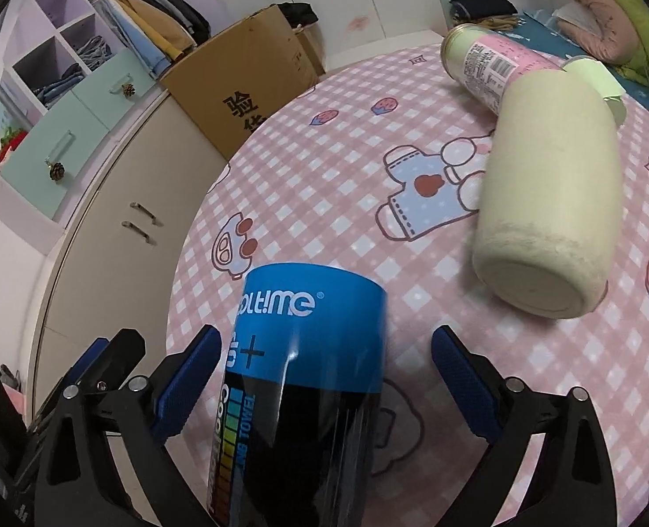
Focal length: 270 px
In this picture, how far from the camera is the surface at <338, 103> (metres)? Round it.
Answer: 0.27 metres
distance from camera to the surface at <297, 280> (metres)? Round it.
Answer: 0.09 metres
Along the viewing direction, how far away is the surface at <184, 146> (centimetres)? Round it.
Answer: 86 centimetres
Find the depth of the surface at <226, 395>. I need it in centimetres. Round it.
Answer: 9 centimetres
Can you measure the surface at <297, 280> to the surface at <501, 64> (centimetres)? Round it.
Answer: 19 centimetres
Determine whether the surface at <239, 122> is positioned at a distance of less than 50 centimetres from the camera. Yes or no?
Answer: no
